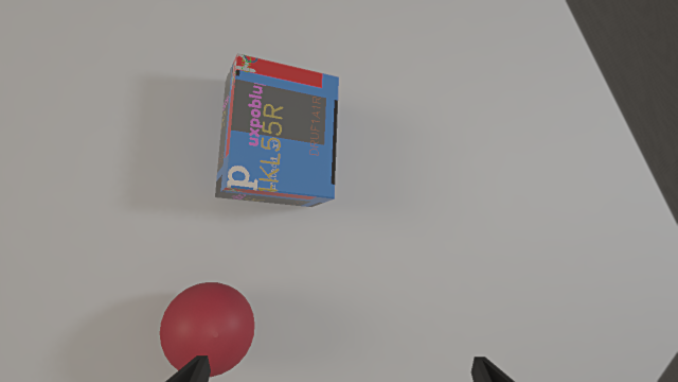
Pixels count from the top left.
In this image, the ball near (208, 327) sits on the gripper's left.
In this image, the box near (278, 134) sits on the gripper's left.
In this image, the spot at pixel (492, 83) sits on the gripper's right.
